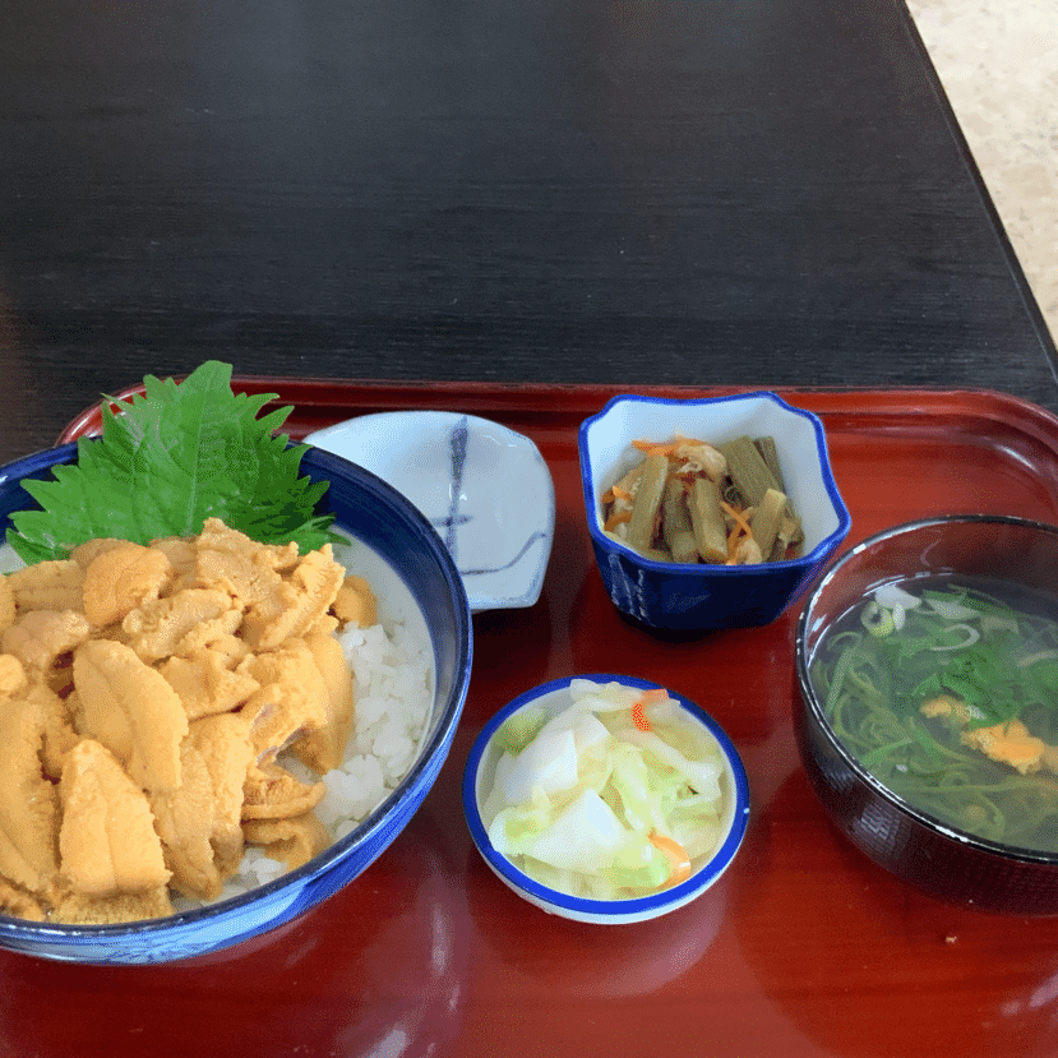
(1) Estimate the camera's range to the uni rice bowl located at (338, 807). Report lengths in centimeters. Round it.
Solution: 42 centimeters
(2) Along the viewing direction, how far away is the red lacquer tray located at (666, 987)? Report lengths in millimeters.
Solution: 414 millimeters
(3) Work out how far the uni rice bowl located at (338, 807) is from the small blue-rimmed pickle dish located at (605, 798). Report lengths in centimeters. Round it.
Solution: 7 centimeters
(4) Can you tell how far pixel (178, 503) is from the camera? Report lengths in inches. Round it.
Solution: 19 inches
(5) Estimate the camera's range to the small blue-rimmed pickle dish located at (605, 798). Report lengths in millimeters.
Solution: 427 millimeters
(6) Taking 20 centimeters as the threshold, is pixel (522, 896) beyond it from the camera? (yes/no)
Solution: yes
